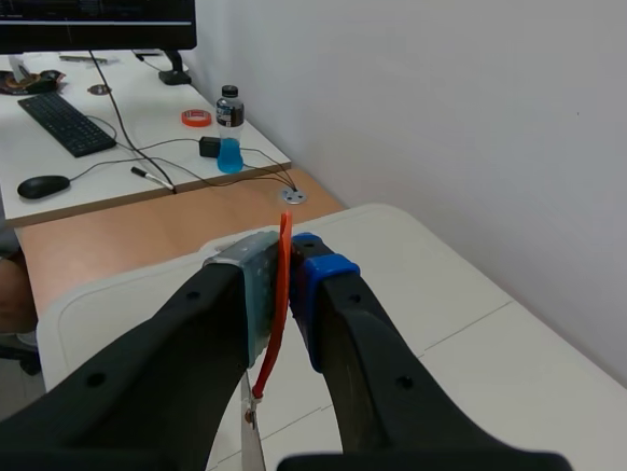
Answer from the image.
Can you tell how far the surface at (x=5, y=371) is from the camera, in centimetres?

141cm

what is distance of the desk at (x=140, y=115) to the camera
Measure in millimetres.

1330mm

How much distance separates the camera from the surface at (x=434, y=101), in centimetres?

75cm

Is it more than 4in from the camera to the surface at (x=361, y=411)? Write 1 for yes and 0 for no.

0

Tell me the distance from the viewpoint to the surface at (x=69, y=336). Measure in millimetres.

454mm

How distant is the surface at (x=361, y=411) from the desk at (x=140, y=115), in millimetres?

1433mm

